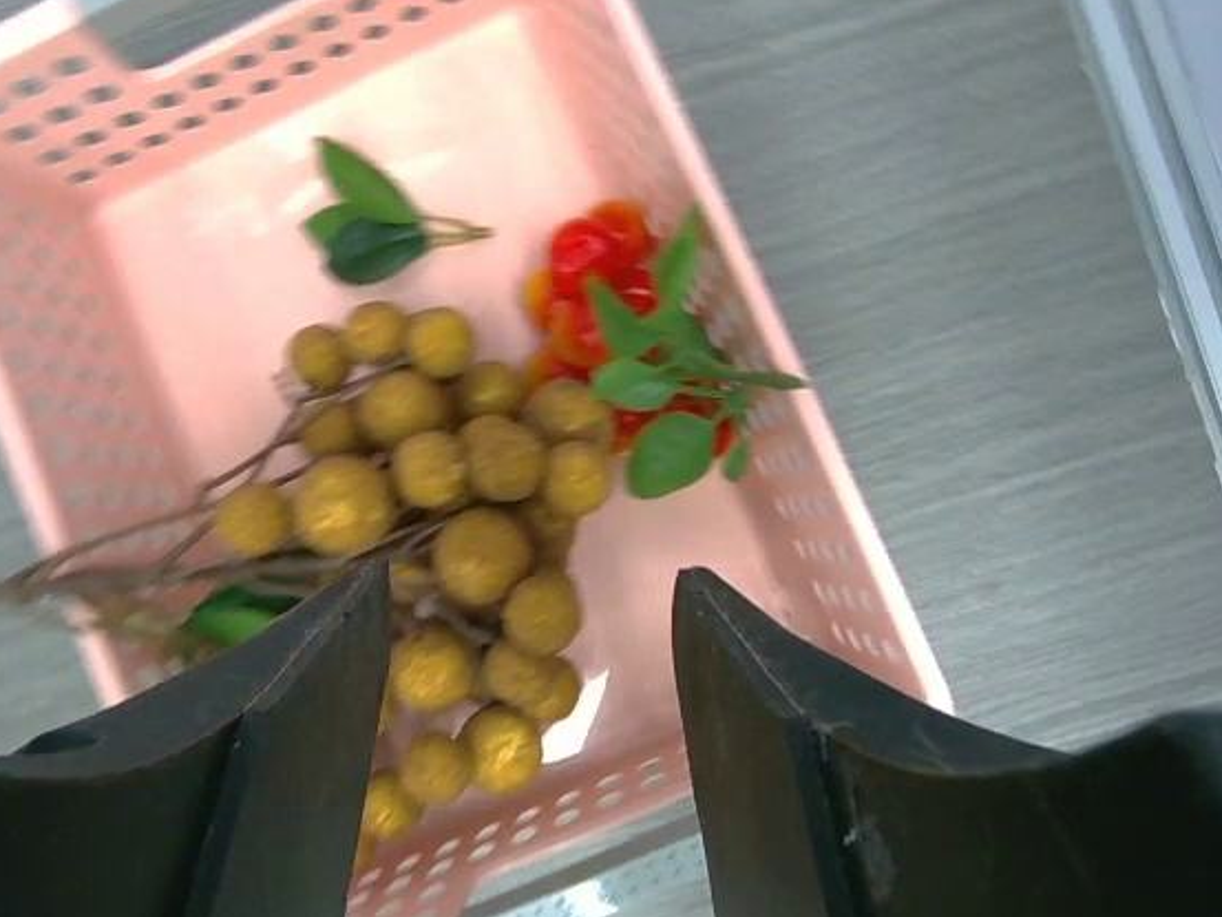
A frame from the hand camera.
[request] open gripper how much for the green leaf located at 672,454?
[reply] 0.024 m.
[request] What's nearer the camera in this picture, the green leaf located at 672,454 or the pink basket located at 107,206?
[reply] The green leaf.
